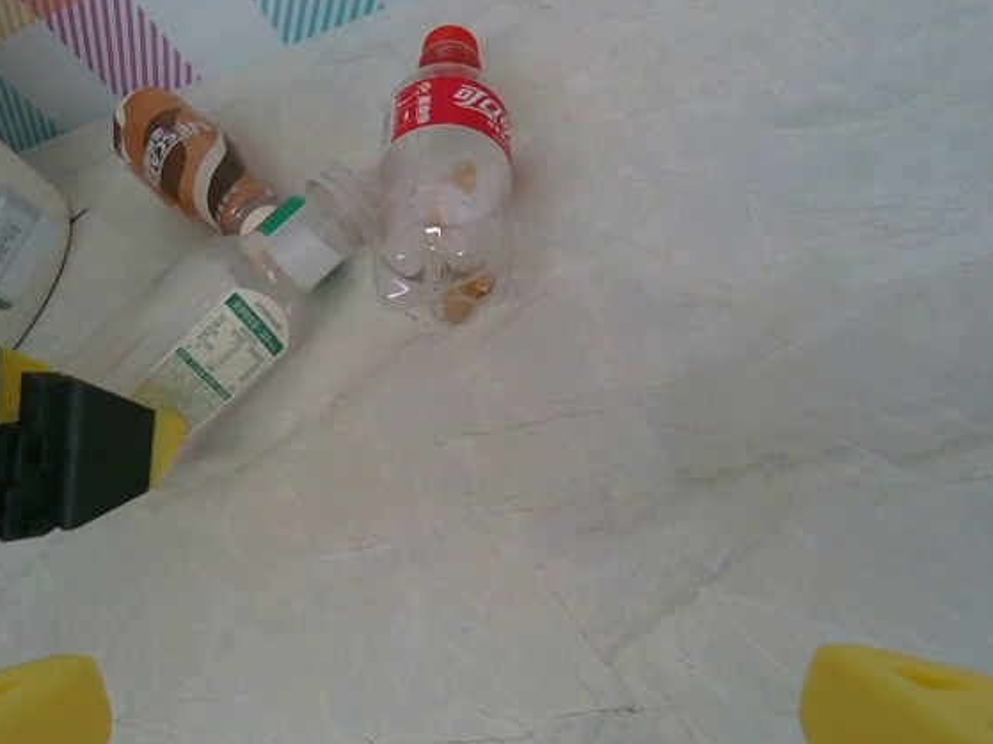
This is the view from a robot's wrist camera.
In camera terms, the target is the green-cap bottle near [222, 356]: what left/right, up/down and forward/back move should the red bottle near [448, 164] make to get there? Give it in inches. 4.1 left, 3.1 down, 1.2 forward
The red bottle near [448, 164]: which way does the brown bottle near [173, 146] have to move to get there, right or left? right
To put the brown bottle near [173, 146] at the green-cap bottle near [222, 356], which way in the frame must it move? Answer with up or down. down
